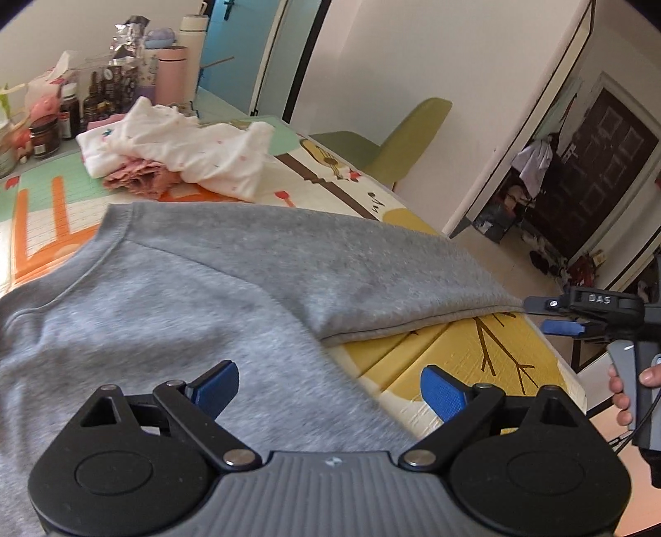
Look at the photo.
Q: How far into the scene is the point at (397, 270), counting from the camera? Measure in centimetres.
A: 38.2 cm
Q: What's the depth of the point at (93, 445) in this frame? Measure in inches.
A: 2.0 in
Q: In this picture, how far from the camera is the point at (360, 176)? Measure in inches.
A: 21.7 in
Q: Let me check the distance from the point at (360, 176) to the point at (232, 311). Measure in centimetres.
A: 39.9 cm
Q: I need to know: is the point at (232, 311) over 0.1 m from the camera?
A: yes
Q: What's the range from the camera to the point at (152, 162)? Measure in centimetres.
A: 32.6 cm
